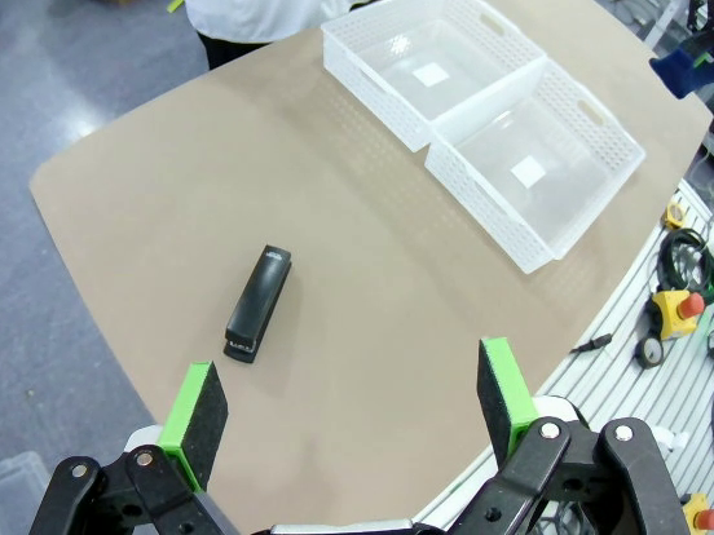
| closest between the stapler near (258,300) and the baskets near (475,114) | stapler |
| gripper opening for the stapler near (258,300) (millimeters) | 34 |
| the stapler near (258,300) length (millimeters) | 119 |
